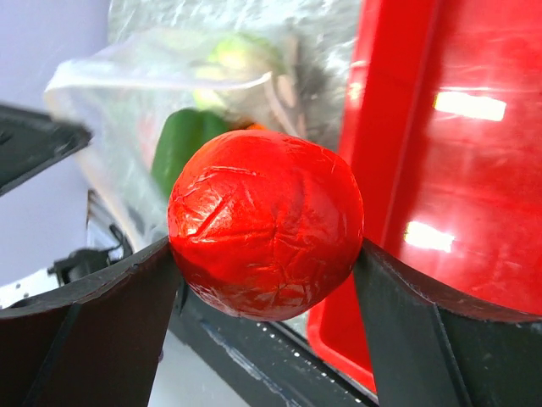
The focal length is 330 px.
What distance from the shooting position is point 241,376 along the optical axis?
444 mm

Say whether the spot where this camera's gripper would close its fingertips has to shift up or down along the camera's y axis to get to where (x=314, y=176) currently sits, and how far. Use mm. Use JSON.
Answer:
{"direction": "up", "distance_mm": 27}

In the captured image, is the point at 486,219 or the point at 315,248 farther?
the point at 486,219

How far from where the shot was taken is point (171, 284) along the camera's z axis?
134 mm

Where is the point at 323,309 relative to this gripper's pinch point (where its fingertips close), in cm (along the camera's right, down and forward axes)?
(4.1, 6.4, 10.7)

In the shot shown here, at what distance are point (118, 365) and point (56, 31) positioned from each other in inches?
28.30

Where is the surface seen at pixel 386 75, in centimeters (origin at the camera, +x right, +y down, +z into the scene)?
(7.7, -9.0, 23.5)

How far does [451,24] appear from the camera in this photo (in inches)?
9.74

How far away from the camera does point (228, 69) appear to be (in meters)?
0.303

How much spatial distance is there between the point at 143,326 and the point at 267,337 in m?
0.331

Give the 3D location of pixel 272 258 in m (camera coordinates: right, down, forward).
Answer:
(-0.002, 0.019, 0.110)

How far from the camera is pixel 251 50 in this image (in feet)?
1.011

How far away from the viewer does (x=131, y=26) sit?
573 mm

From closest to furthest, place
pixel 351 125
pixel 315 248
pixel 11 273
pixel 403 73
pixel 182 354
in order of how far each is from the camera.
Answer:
pixel 315 248, pixel 351 125, pixel 403 73, pixel 182 354, pixel 11 273

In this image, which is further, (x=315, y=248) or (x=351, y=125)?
(x=351, y=125)

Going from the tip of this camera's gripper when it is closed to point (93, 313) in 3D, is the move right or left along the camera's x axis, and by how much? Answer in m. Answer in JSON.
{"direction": "left", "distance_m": 0.039}

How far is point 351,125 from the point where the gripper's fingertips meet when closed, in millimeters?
120

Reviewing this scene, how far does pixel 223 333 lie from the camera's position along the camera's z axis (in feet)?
1.520

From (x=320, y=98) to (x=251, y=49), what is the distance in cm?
8.1

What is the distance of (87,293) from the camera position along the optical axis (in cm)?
8.2

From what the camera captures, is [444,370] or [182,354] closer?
[444,370]

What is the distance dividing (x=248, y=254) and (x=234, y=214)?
0.046 feet

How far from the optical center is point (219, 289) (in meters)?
0.114

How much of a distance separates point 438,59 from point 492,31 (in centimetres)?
3.7

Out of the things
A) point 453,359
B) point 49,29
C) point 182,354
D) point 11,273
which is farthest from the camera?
point 11,273

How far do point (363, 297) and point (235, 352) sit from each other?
372 mm

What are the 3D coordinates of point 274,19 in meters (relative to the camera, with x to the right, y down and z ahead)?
(-0.003, -0.201, 0.363)
